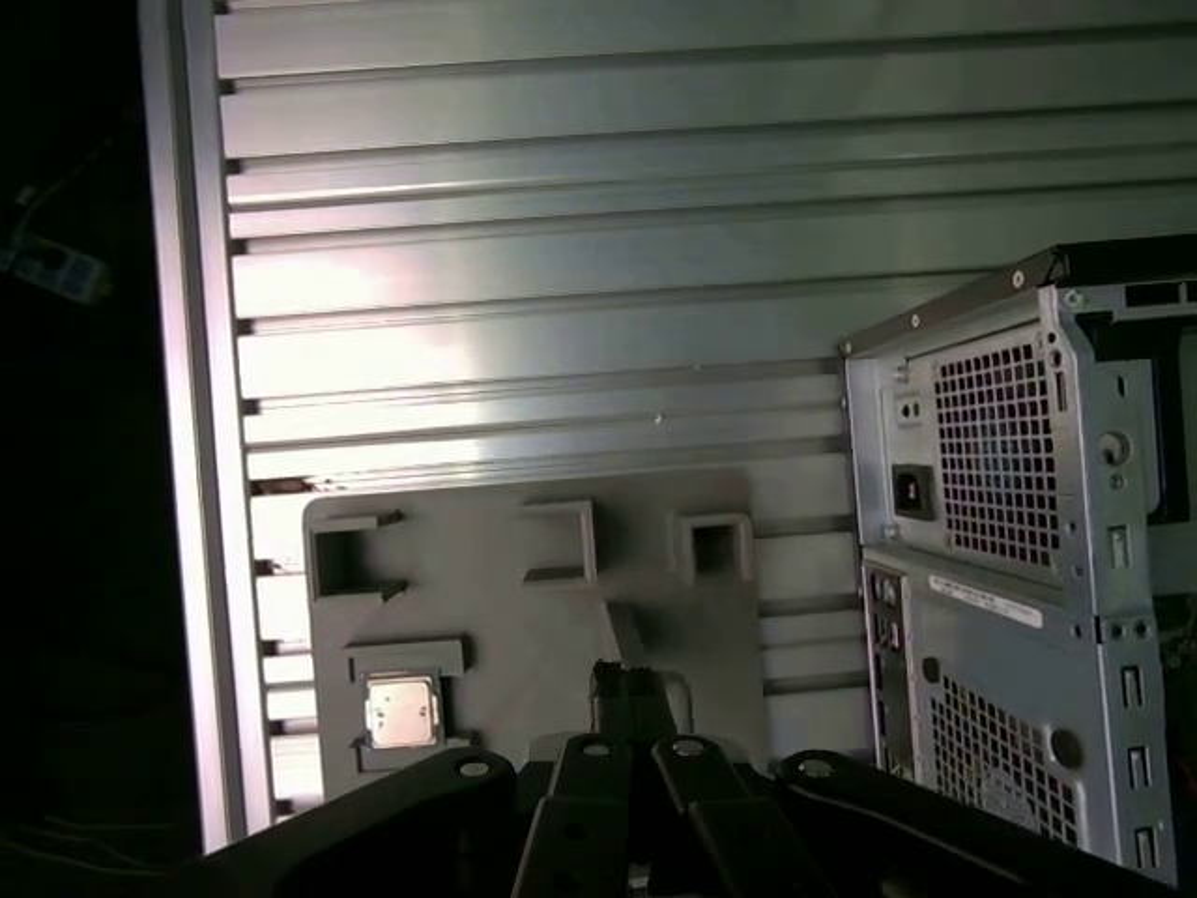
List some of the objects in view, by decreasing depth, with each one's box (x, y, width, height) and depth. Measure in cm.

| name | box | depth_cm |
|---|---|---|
| silver CPU chip | [365, 675, 75, 73] | 34.7 |
| silver computer case | [842, 238, 355, 645] | 24.6 |

